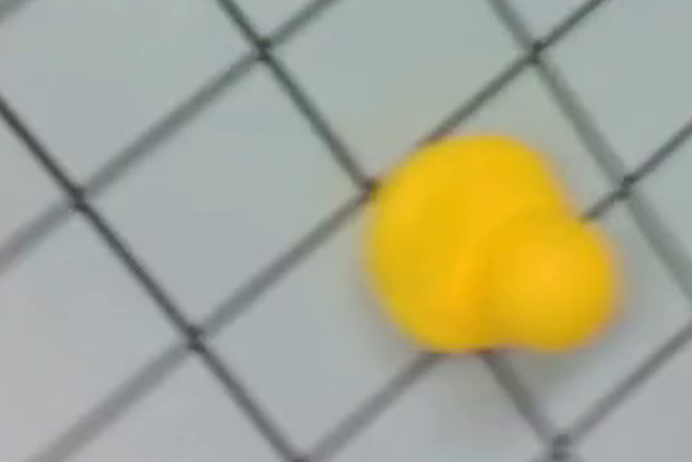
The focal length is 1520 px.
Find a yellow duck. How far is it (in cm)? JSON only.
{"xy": [481, 253], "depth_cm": 38.0}
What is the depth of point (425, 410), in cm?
41.7
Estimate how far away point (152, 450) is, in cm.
38.9
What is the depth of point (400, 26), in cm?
40.2
